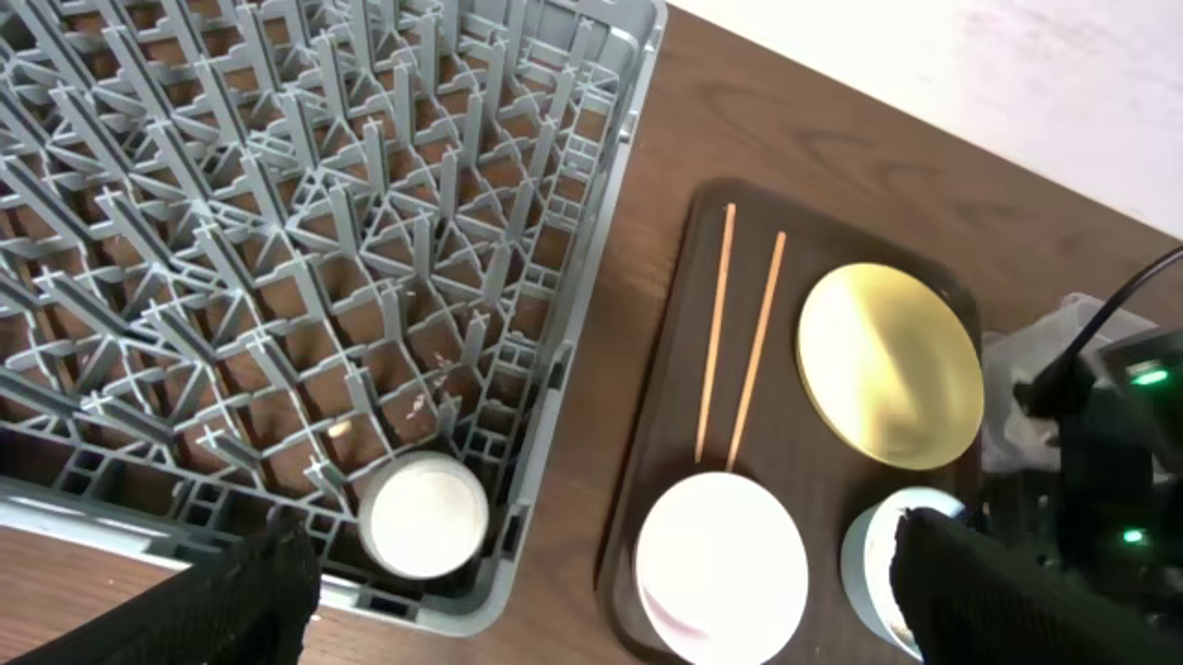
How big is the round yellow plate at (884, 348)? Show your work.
True size ≈ 18.5 cm
Edge pixels: (830, 272), (948, 460)
Apparent size = √((948 − 830)² + (460 − 272)²) = 222 px
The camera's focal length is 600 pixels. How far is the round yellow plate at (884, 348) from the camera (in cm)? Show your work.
Distance from the camera = focal length × true size ÷ apparent size = 600 × 18.5 ÷ 222 = 50.0 cm
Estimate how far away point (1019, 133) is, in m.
0.65
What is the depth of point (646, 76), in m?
0.45
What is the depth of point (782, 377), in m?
0.50
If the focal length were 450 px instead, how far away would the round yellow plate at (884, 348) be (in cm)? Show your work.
Distance from the camera = focal length × true size ÷ apparent size = 450 × 18.5 ÷ 222 = 37.5 cm
